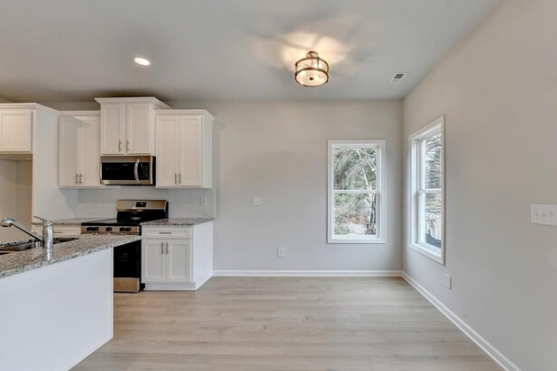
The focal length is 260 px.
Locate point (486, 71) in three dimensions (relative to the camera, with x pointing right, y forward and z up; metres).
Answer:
(1.68, 2.12, 0.92)

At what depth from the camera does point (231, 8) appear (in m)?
2.05

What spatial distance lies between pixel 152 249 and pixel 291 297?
1868 millimetres

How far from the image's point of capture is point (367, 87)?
352 cm

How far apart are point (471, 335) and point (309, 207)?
234 cm

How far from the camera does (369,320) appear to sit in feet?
8.51

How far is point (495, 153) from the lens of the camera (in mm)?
2013

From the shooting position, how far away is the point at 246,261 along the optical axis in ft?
13.2

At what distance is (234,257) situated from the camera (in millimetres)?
4030

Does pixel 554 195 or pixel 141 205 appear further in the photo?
pixel 141 205

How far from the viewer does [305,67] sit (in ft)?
8.35

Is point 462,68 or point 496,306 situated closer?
point 496,306

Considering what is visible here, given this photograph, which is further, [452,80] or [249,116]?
[249,116]

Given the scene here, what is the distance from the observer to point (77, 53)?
107 inches

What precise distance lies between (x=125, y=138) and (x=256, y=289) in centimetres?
269

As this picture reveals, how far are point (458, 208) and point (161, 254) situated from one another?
3.41 m

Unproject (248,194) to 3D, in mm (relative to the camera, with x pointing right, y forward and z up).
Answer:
(-458, 4041, -132)

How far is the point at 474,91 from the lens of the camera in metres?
2.26

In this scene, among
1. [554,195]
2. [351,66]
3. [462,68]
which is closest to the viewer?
[554,195]

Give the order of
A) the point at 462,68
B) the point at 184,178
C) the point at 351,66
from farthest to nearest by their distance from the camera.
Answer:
1. the point at 184,178
2. the point at 351,66
3. the point at 462,68

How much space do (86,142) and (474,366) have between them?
16.2 ft

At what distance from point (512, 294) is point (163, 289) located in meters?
3.59

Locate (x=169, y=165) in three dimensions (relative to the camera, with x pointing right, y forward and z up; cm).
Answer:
(-150, 369, 28)
